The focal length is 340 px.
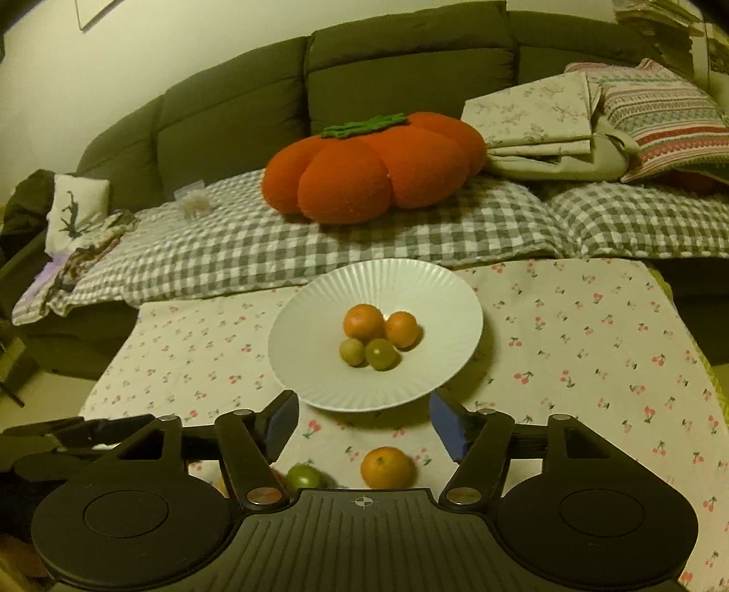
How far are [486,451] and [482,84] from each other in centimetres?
90.8

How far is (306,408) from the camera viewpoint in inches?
12.06

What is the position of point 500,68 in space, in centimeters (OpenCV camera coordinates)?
(34.4, -63.3, 64.9)

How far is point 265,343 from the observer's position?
393 mm

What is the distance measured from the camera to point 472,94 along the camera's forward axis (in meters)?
0.700

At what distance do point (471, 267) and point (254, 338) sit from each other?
0.934 feet

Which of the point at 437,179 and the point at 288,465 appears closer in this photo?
the point at 288,465

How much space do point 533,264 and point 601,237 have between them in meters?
0.119

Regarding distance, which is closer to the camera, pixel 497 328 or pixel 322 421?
pixel 322 421

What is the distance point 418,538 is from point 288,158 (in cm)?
51.9

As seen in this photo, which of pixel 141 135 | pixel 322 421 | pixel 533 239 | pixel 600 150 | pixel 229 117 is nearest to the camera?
pixel 322 421

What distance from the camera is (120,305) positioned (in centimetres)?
56.9

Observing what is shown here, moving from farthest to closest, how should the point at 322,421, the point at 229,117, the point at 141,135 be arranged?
the point at 141,135 → the point at 229,117 → the point at 322,421

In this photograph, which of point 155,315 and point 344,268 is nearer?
point 344,268

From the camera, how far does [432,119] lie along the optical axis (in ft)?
1.527

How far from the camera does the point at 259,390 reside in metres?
0.337

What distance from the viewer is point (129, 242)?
0.770 metres

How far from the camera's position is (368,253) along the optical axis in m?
0.445

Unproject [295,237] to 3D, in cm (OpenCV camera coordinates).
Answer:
(-10.1, -11.3, 47.9)

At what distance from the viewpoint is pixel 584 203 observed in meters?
0.430

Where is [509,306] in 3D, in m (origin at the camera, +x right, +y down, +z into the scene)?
(0.161, -0.010, 0.359)

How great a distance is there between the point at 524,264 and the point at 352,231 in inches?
9.28

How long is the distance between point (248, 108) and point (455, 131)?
2.363 feet
